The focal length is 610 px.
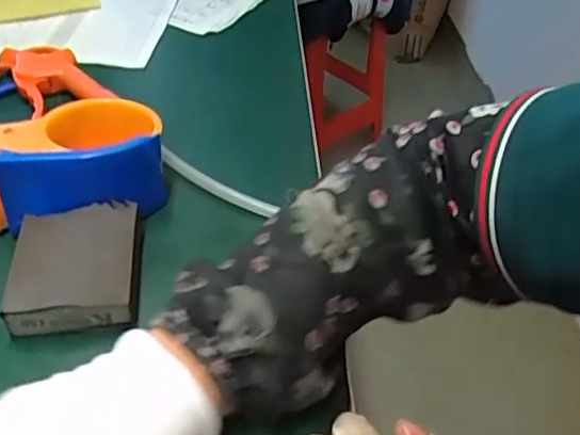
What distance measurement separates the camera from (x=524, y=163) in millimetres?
262

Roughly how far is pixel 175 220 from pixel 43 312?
0.12 m

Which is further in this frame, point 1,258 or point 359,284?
point 1,258

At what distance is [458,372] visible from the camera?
0.64 meters

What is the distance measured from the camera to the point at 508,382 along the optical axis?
64.3cm

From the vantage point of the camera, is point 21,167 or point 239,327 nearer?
point 239,327

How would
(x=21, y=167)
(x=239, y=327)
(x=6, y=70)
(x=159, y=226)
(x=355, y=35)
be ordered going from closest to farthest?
(x=239, y=327)
(x=21, y=167)
(x=159, y=226)
(x=6, y=70)
(x=355, y=35)

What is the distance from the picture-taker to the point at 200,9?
65.0 cm

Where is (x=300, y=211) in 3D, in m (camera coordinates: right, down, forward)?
(0.005, -0.003, 0.296)

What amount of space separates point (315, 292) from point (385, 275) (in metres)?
0.04

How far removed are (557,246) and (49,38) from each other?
1.859 ft

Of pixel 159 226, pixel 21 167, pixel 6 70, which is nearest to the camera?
pixel 21 167

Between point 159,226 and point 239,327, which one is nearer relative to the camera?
point 239,327

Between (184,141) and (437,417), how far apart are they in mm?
409

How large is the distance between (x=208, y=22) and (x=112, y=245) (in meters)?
0.34

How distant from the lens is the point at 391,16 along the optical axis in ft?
5.61

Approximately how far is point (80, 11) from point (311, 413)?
508mm

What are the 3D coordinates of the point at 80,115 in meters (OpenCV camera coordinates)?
(-0.144, -0.070, 0.411)

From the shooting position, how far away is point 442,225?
28.9cm

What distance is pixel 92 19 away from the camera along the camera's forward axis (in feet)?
2.08

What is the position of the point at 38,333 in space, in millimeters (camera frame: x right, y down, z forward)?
(-140, 65, 333)

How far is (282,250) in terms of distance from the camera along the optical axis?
285 mm

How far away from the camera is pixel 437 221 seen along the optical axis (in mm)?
287
